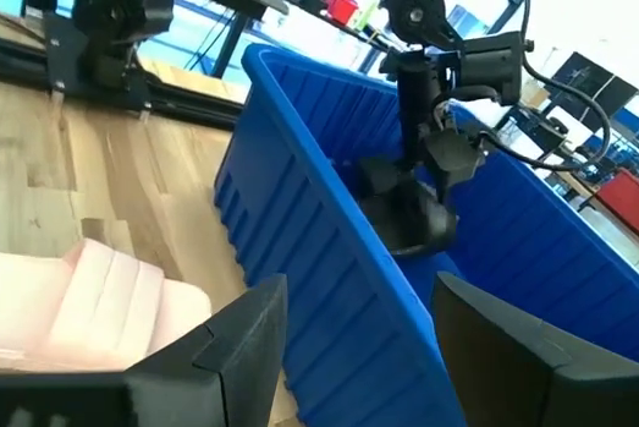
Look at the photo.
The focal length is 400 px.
(1) Which image half, left or right, should the arm drop a lid in so it shares a side with the pink slide?
Solution: left
(2) With x growing to the right, is centre_x minus the pink slide's x greater than zero?
Solution: yes
